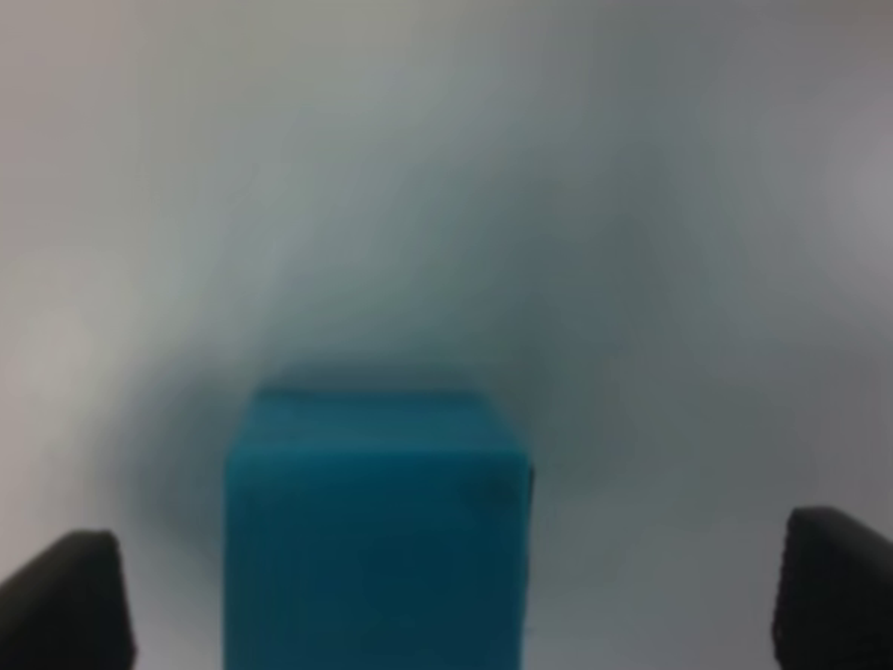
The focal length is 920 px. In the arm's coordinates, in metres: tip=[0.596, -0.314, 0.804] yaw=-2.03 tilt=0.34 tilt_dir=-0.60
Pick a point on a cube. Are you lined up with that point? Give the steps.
Cube: pixel (373, 551)
Going straight down, the gripper lands at: (432, 561)
Offset right in the picture ~ -0.008 m
Offset up in the picture ~ 0.003 m
Picture right, in the arm's axes = (cos(yaw), sin(yaw)) = (cos(-2.03), sin(-2.03)) = (-0.443, -0.896)
Picture up, in the arm's axes = (-sin(yaw), cos(yaw)) = (0.896, -0.443)
Move = offset right * picture right + offset up * picture up = -0.008 * (-0.443, -0.896) + 0.003 * (0.896, -0.443) = (0.006, 0.006) m
Goal = tip + move = (0.596, -0.314) + (0.006, 0.006) = (0.602, -0.308) m
Length of the move = sqrt(0.006**2 + 0.006**2) = 0.008 m
Lined up (within 0.02 m)? 0.008 < 0.02, so yes
